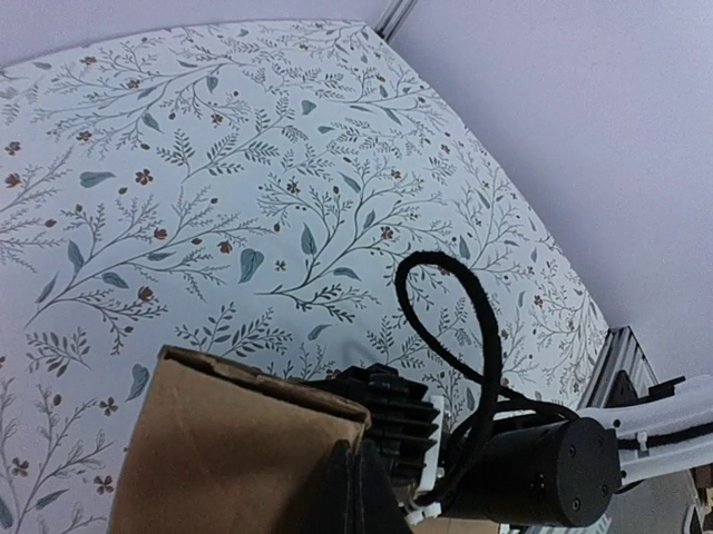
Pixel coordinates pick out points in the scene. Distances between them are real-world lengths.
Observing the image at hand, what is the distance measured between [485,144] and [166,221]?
1.836ft

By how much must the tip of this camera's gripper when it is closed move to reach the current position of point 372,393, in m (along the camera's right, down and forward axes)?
(0.006, -0.011, 0.023)

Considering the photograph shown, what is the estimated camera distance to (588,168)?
52.3 centimetres

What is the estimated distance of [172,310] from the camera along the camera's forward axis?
0.852 feet

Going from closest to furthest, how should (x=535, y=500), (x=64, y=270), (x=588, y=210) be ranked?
(x=535, y=500)
(x=64, y=270)
(x=588, y=210)

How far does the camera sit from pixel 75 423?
191mm

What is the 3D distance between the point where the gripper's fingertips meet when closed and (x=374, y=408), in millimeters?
23

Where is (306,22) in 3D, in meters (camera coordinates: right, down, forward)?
(-0.075, -0.390, 0.534)

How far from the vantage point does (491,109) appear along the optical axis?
60.5 cm

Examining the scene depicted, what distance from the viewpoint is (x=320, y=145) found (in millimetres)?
408

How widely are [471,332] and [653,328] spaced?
17.36 inches

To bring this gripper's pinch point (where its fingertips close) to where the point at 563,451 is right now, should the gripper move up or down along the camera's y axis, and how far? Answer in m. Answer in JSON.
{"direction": "down", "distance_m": 0.033}

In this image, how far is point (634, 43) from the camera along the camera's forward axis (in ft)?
1.27

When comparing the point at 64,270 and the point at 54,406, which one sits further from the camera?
the point at 64,270

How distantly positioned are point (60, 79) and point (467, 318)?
514 mm

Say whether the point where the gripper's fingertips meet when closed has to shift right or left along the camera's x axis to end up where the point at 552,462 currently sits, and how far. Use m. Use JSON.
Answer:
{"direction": "right", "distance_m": 0.089}

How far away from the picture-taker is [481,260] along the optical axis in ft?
1.45

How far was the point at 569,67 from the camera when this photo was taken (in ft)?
1.56

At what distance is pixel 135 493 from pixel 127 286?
0.21m

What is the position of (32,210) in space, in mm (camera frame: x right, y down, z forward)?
(-262, -42, 233)

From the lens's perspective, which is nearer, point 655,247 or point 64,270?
point 64,270

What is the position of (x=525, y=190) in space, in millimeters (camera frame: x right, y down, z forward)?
(306, -126, 620)

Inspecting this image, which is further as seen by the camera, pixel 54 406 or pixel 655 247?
pixel 655 247

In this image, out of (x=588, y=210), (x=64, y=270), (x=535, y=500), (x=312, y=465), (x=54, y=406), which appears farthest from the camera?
(x=588, y=210)

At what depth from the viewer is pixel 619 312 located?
1.855ft

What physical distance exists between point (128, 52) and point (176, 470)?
18.02 inches

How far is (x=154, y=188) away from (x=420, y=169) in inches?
12.42
